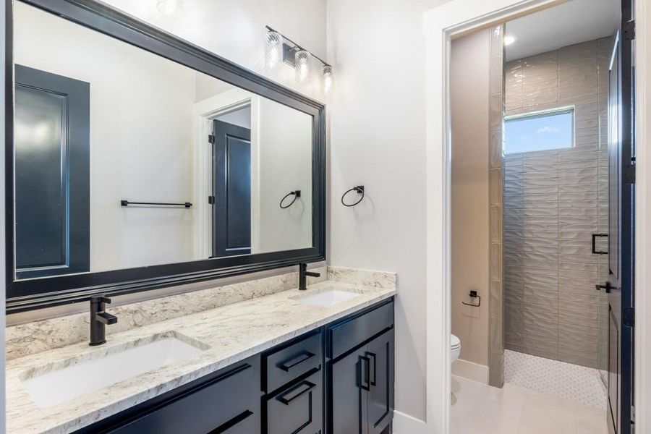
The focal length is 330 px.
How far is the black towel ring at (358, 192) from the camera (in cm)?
208.2
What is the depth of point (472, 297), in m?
2.578
